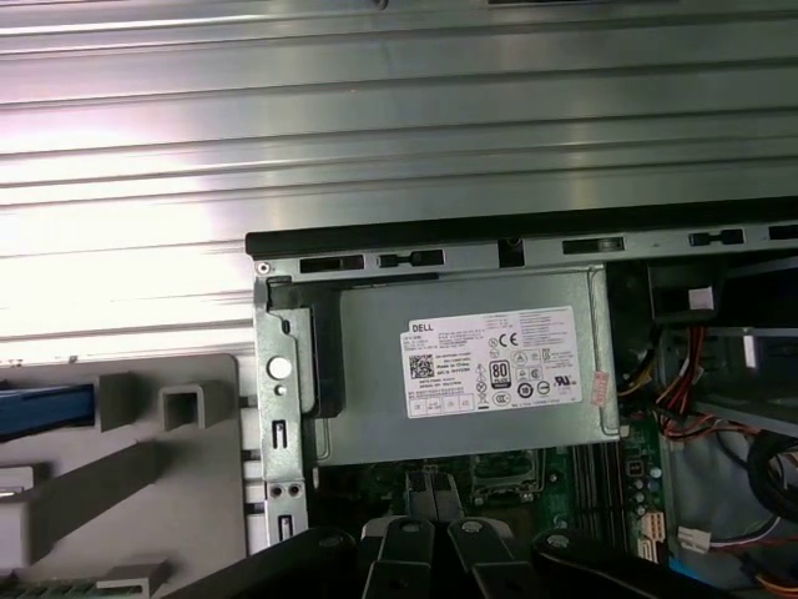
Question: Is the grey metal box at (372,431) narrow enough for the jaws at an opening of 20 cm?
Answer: yes

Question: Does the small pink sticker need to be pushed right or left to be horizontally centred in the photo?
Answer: left

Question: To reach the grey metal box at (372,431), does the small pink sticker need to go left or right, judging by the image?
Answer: left

